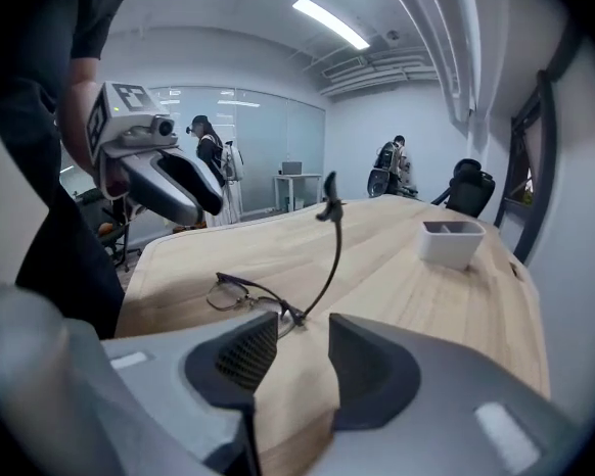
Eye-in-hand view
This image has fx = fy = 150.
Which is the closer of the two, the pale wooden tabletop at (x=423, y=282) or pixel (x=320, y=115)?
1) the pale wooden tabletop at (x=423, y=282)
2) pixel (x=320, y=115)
1) the pale wooden tabletop at (x=423, y=282)
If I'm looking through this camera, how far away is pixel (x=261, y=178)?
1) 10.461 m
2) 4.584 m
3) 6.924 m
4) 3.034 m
4) 3.034 m
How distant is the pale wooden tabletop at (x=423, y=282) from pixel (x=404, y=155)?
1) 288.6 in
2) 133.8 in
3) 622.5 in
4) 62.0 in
2) 133.8 in
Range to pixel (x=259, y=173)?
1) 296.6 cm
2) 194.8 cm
1) 296.6 cm
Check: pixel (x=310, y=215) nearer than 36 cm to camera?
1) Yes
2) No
2) No
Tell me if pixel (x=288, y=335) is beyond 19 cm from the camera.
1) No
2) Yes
1) No
